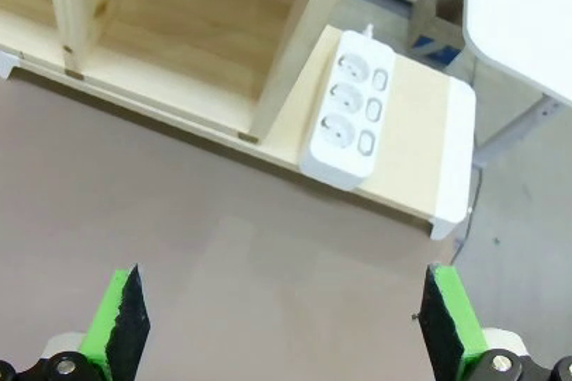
Determine whether the white power strip at (346,131) is narrower than 30 mm. (yes/no)

No

Estimate how far from the lens the white power strip at (346,131) is. (Unit: millimetres) Tell me briefly.

Approximately 503 mm.

